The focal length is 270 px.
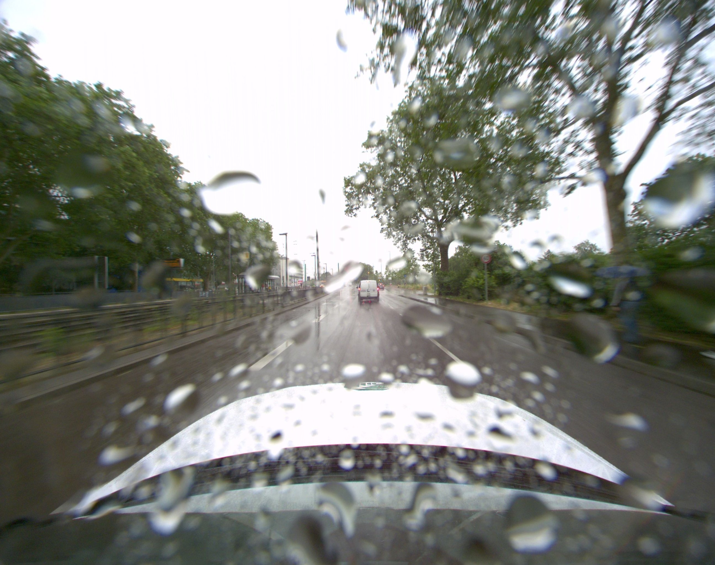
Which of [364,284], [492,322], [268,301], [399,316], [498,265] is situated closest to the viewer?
[492,322]

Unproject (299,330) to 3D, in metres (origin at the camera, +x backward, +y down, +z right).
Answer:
(-8.71, 1.58, -2.06)

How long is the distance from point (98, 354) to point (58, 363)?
679 mm

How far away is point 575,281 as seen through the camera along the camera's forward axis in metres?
9.50

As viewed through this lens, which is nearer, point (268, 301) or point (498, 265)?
point (268, 301)

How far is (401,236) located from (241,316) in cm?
2291

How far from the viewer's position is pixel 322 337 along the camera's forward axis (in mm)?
7639

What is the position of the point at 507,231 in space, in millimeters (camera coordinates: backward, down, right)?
(-15345, -2795, 8299)

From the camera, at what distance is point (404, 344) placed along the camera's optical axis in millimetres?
6617

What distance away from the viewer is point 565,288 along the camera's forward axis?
10.0 m

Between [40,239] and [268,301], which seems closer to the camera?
[268,301]

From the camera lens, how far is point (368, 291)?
2100 cm

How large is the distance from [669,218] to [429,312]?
122ft

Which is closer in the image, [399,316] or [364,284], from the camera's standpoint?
[399,316]

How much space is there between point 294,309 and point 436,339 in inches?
401

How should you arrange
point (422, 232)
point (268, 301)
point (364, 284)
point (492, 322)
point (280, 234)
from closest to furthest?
1. point (492, 322)
2. point (268, 301)
3. point (280, 234)
4. point (364, 284)
5. point (422, 232)

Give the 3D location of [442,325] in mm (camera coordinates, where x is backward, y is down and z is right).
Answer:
(-9353, 1551, 2777)

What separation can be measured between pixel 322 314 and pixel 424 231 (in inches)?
708

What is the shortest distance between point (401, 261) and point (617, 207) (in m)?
61.9

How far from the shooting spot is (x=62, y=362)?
4.92 m

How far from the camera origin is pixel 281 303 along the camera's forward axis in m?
15.6

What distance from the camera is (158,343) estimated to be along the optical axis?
251 inches

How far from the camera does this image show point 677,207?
2896 centimetres
